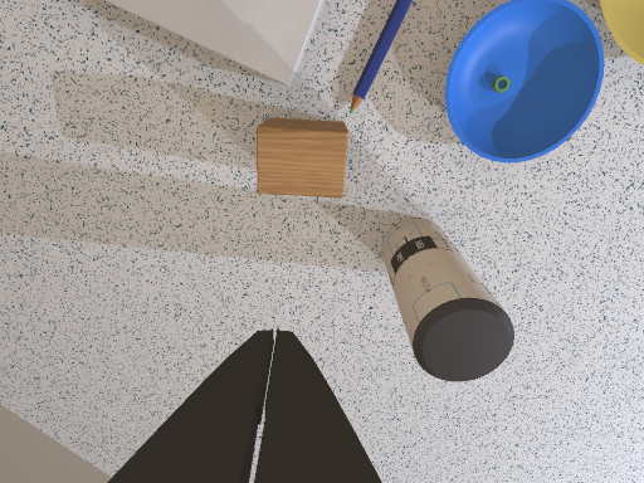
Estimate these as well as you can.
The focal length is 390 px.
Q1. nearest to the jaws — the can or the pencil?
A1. the can

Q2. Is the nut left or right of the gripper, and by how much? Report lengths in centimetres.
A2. right: 13.7 cm

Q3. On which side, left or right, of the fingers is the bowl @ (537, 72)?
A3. right

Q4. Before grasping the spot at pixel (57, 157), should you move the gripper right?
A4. nope

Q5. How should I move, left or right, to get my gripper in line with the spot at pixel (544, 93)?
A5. right

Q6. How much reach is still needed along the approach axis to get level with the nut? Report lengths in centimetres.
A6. 19.7 cm

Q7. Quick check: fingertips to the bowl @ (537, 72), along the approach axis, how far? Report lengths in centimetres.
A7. 20.2 cm

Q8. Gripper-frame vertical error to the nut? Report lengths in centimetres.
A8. up: 6.9 cm

